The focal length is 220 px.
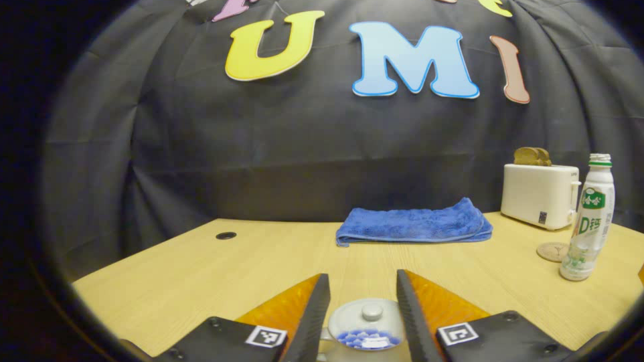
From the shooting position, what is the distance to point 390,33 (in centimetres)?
48.4

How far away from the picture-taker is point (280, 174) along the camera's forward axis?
0.61m

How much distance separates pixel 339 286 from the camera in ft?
0.92

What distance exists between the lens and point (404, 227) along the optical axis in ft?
1.41

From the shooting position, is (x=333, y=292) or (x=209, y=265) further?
(x=209, y=265)

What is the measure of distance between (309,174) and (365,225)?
0.748ft

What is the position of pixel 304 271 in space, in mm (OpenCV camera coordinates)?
(-34, 175, 337)

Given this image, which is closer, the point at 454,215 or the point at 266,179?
the point at 454,215

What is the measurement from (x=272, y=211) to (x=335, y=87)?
0.45 meters

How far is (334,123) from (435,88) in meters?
0.31

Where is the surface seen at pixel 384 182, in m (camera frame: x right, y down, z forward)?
(0.167, 0.004, 0.553)

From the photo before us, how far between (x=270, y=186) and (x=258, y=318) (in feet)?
1.87

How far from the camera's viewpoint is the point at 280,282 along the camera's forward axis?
30.5cm

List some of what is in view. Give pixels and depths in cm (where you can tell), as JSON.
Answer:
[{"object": "white teapot", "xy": [366, 351]}, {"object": "water bottle", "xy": [589, 217]}, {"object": "round coaster", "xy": [551, 251]}, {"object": "folded blue towel", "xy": [415, 225], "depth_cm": 43.0}, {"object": "wooden table", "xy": [195, 270], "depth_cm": 33.1}, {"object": "white toaster", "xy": [539, 194], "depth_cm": 30.8}]

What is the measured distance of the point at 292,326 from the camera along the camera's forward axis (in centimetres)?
6.9

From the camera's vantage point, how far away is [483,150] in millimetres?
474

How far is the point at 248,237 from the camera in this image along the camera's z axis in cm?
51.4
